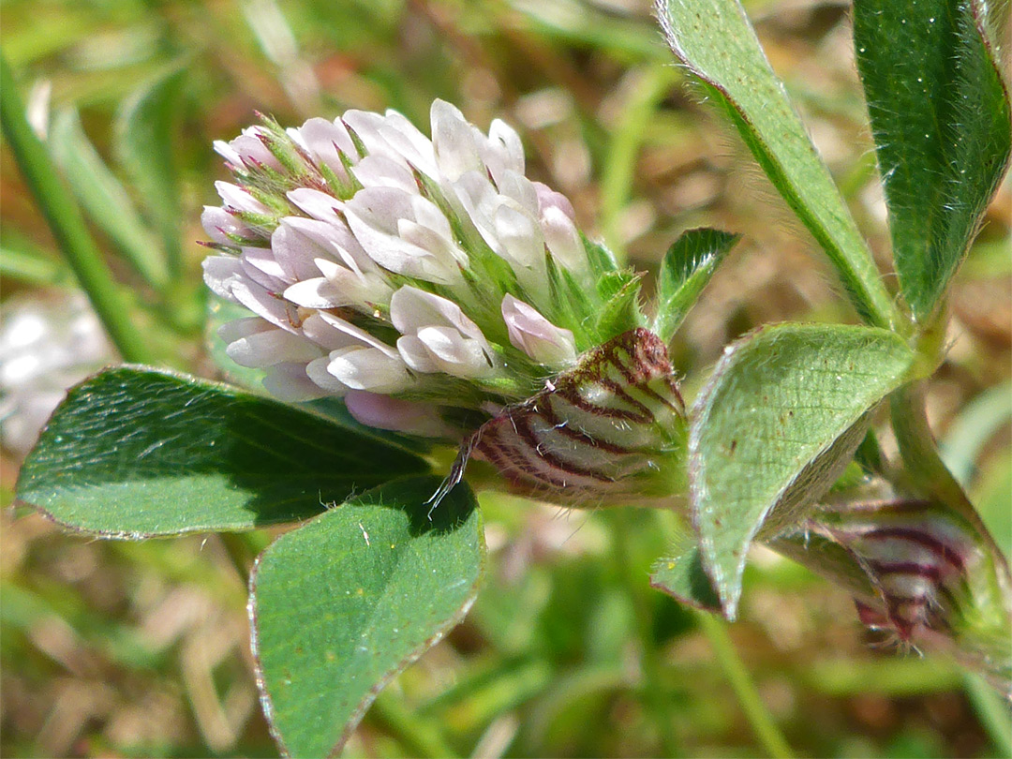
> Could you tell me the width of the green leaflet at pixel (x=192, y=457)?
0.5cm.
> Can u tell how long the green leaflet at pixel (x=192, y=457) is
1.3cm.
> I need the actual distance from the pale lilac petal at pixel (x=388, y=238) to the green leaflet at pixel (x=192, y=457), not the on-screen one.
1.2cm.
